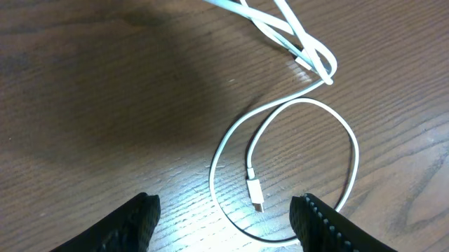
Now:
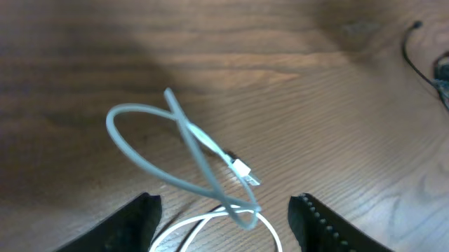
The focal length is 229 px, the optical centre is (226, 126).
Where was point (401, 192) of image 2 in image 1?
out of view
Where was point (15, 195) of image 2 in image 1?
[113, 86]
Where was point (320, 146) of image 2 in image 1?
[404, 37]
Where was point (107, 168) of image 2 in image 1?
[180, 63]
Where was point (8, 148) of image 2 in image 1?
[100, 47]
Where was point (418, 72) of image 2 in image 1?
out of view
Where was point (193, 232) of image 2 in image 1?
[264, 123]
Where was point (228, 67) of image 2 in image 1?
out of view
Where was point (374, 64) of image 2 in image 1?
out of view
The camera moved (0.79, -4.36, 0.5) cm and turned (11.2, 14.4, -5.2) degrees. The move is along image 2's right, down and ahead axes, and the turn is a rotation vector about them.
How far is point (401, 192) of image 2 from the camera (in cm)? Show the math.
Same point in image 1: out of view, so can't triangulate
Estimated depth ≈ 29.4 cm
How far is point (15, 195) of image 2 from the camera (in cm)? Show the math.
Same point in image 1: (113, 86)
Lens distortion: small
Corrected for the turn = (113, 86) rotated by (-11.2, -14.4, 5.2) degrees = (36, 114)
Parallax in y = 114 - 195 = -81 px
Pixels from centre = 114 - 126 = -12 px
Depth = (focal length × move down - pixels from centre × move ahead) / parallax = (229 × (-4.36) - (-12) × 0.5) / (-81) = (-998.44 - (-6)) / (-81) = -992.44 / (-81) = 12.3 cm
